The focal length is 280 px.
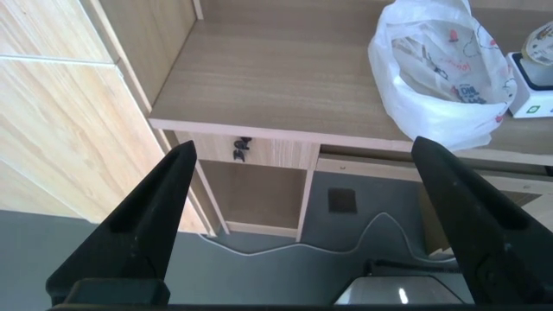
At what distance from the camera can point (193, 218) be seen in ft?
2.84

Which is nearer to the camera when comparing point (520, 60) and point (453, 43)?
point (520, 60)

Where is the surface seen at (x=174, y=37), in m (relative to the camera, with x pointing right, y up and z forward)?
(-0.195, 0.247, 0.563)

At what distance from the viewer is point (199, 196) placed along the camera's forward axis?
79.1 centimetres

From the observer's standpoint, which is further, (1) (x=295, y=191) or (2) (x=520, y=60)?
(1) (x=295, y=191)

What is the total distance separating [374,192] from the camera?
3.817ft

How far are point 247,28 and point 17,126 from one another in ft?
1.65

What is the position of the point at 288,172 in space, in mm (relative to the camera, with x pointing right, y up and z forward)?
(54, -35, 1078)

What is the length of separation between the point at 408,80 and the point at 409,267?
739 millimetres

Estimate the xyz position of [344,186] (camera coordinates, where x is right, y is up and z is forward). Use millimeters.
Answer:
(289, -94, 1179)

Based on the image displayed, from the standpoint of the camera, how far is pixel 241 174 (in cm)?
106.4

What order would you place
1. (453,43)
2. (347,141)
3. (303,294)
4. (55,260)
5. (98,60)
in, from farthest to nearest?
(55,260), (303,294), (453,43), (347,141), (98,60)

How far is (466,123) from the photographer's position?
38.8 centimetres

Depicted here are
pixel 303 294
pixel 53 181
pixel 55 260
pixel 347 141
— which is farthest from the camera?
pixel 55 260

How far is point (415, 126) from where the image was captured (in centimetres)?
41.5

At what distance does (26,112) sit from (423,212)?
1.19m

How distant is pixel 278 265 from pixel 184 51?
74.7 cm

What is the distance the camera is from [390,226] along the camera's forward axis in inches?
42.56

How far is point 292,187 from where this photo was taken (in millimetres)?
1038

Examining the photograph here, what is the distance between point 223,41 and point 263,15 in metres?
0.14

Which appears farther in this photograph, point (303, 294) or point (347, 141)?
point (303, 294)

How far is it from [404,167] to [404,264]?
0.60 metres

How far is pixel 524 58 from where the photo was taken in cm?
49.5
